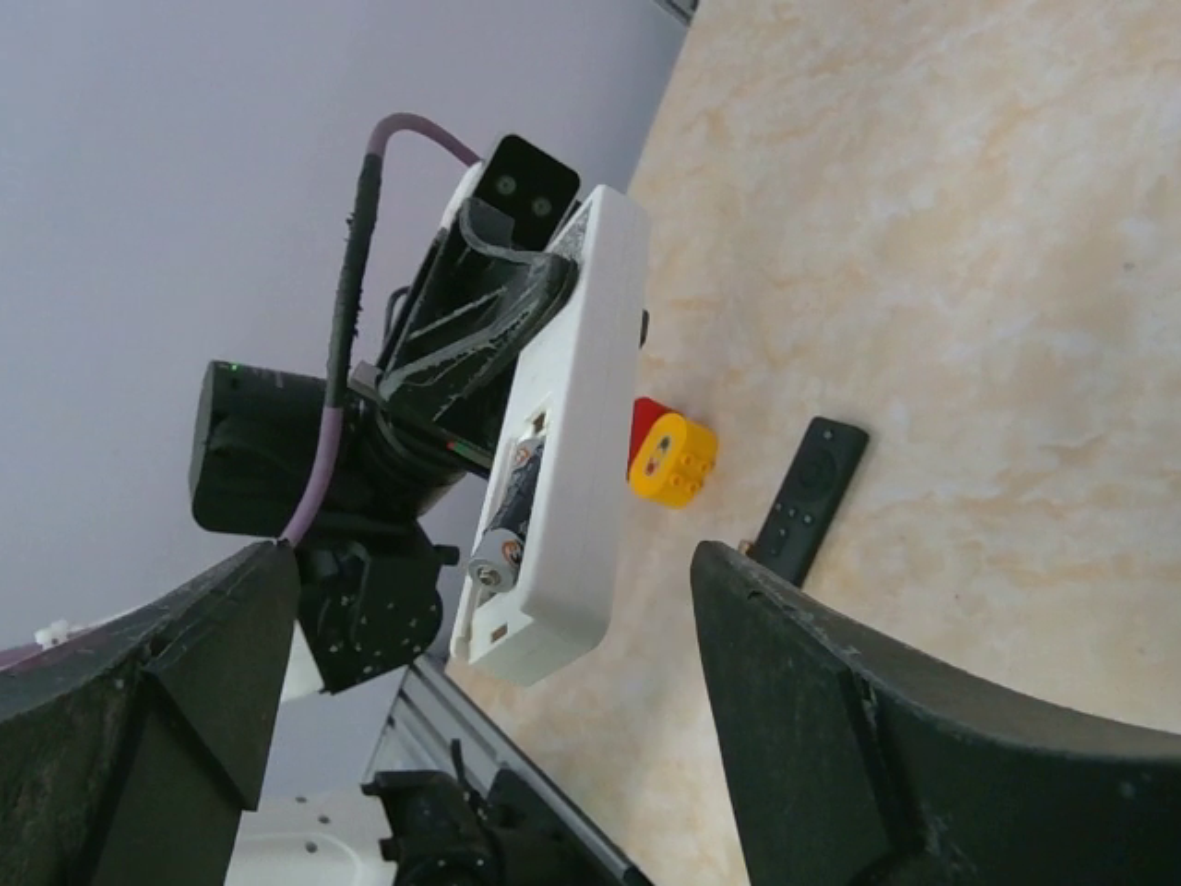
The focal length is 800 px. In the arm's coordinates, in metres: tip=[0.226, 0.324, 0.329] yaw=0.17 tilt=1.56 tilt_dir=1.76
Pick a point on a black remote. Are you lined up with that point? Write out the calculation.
Black remote: at (833, 447)
Where the gripper would land if it went straight down: (542, 578)
Error right in the image ≈ -0.071 m (as if seen from straight overhead; perspective puts the point's pixel right of the landing spot)
Error up in the image ≈ 0.211 m
Image right, in the arm's axes = (cos(yaw), sin(yaw)) = (cos(0.17), sin(0.17)) = (0.986, 0.169)
Image up, in the arm's axes = (-sin(yaw), cos(yaw)) = (-0.169, 0.986)
Move = error right × image right + error up × image up = -0.071 × (0.986, 0.169) + 0.211 × (-0.169, 0.986) = (-0.106, 0.196) m
Goal = tip + move = (0.226, 0.324) + (-0.106, 0.196) = (0.120, 0.520) m
Length of the move = √((-0.106)² + 0.196²) = 0.223 m
Lined up (within 0.02 m)? 0.223 ≥ 0.02, so no
